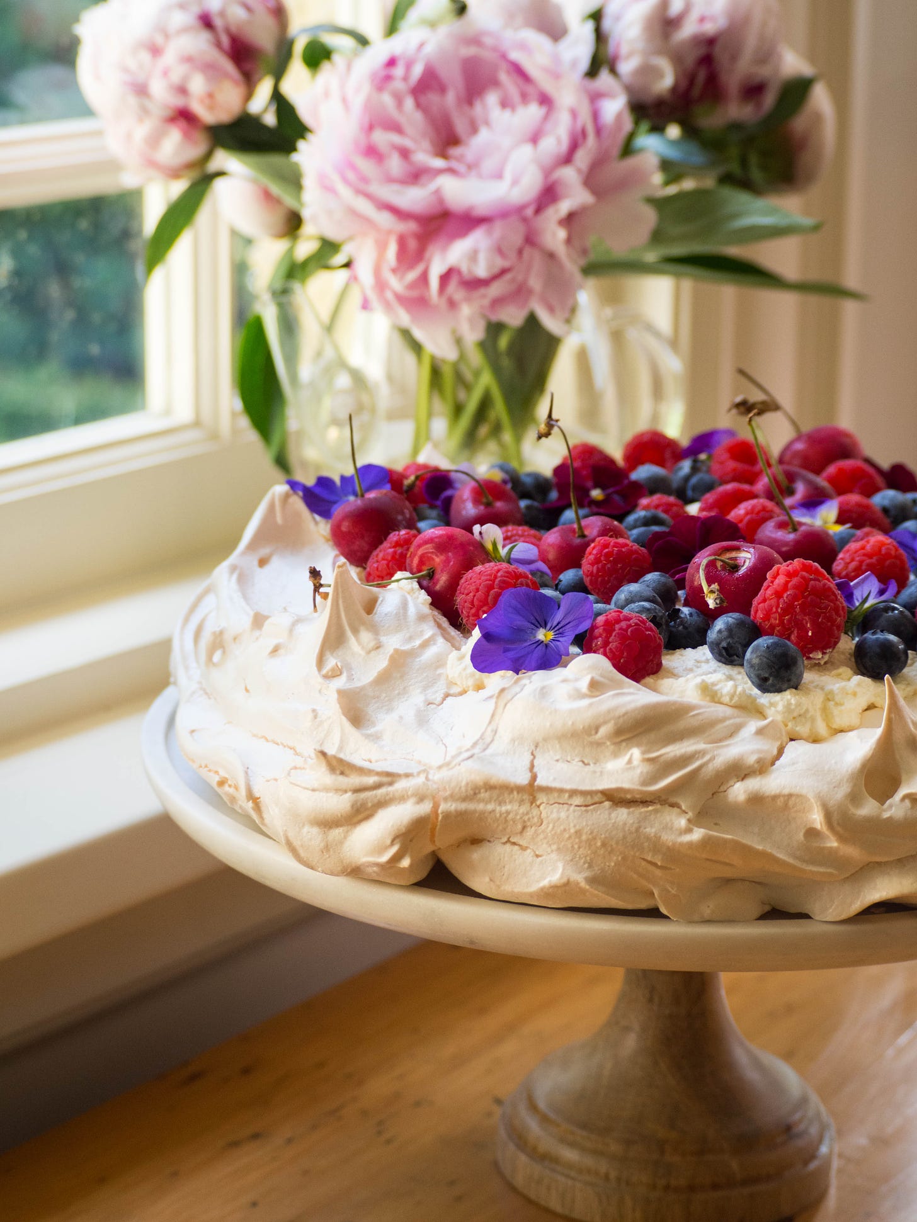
<question>Compare the depth of the green leaf at pixel [715, 272] and the raspberry at pixel [801, 607]; which is closer to the camera? Answer in a sentence.</question>
<answer>The raspberry sits closer.</answer>
<question>Check the length of the purple pansy flower at pixel [529, 631]. I need it in cm. Roughly is fine. Answer in a sentence.</question>
<answer>I'd put the purple pansy flower at pixel [529, 631] at 3 cm.</answer>
<question>How wide must the gripper open to fit around the pink peony at pixel [472, 176]? I need it in cm. Roughly is fine. Tell me briefly.</question>
<answer>Somewhere near 11 cm.</answer>
<question>Would the red cherry at pixel [445, 565] make it through a 6 cm-wide passage? Return a boolean.</question>
<answer>True</answer>
<question>The pink peony at pixel [472, 176] from the cherry stem at pixel [570, 458], distance? I need it in cm. Roughly is fine. Tell me briefly.</question>
<answer>Best guess: 13 cm.</answer>
<question>The raspberry at pixel [801, 607] — how wide is it in reality? I need it in cm. Roughly is fine. Tell me briefly.</question>
<answer>Around 2 cm, I'd say.</answer>
<question>If you measured straight from the green leaf at pixel [715, 272] to the raspberry at pixel [801, 607] with a ruler, what would you get? I need it in cm. Roughly is fine. Tell me briefly.</question>
<answer>Estimated: 27 cm.</answer>
